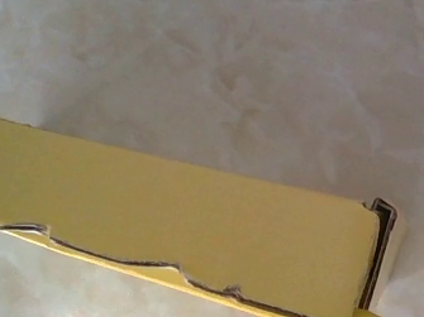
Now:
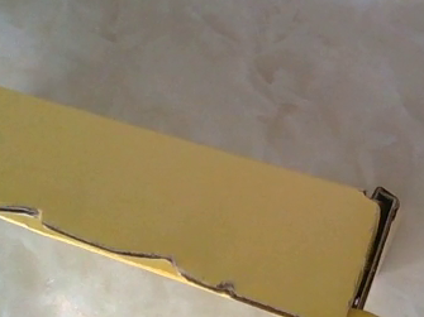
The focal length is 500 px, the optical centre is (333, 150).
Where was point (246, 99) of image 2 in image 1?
[210, 107]
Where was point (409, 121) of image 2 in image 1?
[365, 117]
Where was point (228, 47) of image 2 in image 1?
[190, 58]
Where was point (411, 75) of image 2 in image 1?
[365, 72]
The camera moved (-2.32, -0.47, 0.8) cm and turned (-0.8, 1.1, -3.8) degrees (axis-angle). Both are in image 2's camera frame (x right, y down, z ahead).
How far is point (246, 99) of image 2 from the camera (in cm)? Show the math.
Same point in image 1: (210, 107)
Lens distortion: small
Without the rotation = (210, 107) rotated by (0.8, -1.1, 3.8) degrees = (203, 91)
Shift in x = 203 − 246 = -43 px
Pixels from centre = 203 − 333 = -130 px
Depth = (focal length × move right − pixels from centre × move ahead) ÷ shift = (500 × (-2.32) − (-130) × 0.8) ÷ (-43) = (-1160 − (-104)) ÷ (-43) = -1056 ÷ (-43) = 24.6 cm
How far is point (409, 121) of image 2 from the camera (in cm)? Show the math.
Same point in image 1: (365, 117)
Lens distortion: small
Without the rotation = (365, 117) rotated by (0.8, -1.1, 3.8) degrees = (358, 112)
Shift in x = 358 − 409 = -51 px
Pixels from centre = 358 − 333 = 25 px
Depth = (focal length × move right − pixels from centre × move ahead) ÷ shift = (500 × (-2.32) − 25 × 0.8) ÷ (-51) = (-1160 − 20) ÷ (-51) = -1180 ÷ (-51) = 23.1 cm
